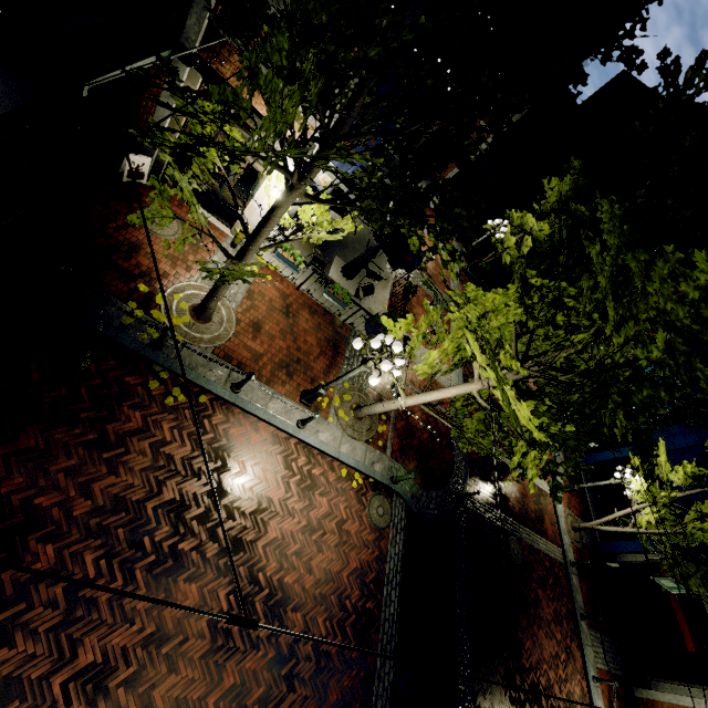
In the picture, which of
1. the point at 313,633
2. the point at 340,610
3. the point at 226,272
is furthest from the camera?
the point at 340,610

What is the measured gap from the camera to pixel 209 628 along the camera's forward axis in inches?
261

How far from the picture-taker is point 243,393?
29.2 ft

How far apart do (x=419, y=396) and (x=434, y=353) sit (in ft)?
5.49

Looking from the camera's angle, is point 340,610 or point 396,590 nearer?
point 340,610

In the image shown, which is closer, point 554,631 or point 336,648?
point 336,648

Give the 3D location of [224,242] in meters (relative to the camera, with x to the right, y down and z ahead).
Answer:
(-3.84, -3.29, 10.46)

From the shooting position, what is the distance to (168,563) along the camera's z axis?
6605 millimetres

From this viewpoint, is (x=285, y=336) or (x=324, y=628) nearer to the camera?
(x=324, y=628)

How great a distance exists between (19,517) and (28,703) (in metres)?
2.49

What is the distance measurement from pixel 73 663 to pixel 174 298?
6.88m

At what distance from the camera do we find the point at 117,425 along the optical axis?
696 centimetres

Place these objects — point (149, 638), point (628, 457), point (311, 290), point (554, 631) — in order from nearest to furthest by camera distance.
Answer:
point (149, 638)
point (311, 290)
point (554, 631)
point (628, 457)

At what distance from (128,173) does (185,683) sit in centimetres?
1101

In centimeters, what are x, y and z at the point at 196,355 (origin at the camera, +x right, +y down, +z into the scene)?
(-377, 4, 847)

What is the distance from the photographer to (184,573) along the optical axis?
6.70 meters

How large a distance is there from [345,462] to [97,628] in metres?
6.05

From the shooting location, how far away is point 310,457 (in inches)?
378

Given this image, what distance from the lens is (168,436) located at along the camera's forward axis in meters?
7.48

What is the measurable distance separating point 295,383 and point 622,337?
7624 millimetres

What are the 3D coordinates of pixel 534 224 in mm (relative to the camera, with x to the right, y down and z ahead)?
(9931, -7137, 19438)

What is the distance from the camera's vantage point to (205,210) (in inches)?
412

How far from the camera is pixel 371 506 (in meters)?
10.3
